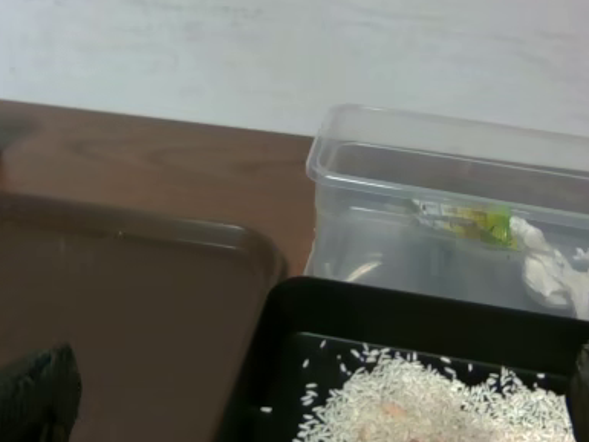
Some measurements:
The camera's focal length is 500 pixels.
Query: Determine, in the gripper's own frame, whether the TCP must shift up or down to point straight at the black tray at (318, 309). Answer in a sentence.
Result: In the end effector's frame, the vertical direction toward the black tray at (318, 309) is down.
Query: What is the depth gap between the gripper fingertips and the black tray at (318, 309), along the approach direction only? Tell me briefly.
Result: About 194 mm, forward only.
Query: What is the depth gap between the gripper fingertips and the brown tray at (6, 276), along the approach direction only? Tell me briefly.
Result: About 228 mm, forward only.
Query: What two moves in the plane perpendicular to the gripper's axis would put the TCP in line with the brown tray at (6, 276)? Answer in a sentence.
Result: It's 224 mm left and 122 mm down in the gripper's frame.
